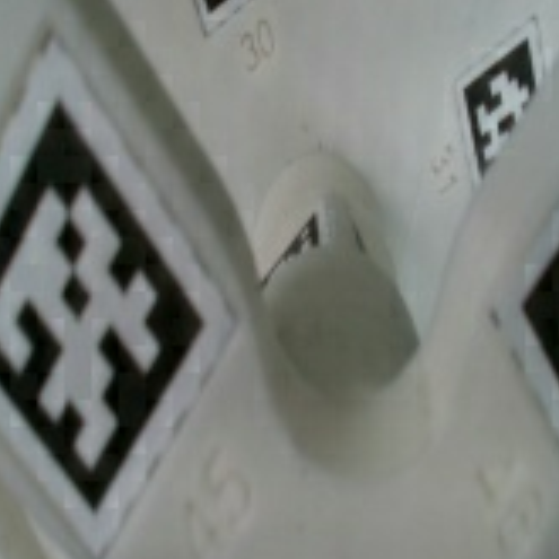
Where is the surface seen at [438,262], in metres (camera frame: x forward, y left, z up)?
(0.163, -0.049, 0.003)

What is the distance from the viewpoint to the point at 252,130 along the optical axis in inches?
6.17

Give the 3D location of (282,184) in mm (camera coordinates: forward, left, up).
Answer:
(154, -1, 15)

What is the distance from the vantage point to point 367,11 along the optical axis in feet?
0.49

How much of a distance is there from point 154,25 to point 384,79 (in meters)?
0.07

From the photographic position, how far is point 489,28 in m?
0.15

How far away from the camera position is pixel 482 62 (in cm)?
15.1

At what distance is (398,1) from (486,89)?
30 mm

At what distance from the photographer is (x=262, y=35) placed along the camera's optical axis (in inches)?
5.95

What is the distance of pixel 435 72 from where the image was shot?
152mm

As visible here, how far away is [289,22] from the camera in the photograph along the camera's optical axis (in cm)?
15.0

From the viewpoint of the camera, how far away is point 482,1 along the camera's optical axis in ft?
0.48

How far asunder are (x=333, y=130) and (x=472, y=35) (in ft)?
0.14

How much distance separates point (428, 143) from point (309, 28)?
4.0cm

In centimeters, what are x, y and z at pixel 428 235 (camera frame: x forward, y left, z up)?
(16.1, -4.6, 0.8)

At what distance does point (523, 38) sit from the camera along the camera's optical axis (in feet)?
0.49
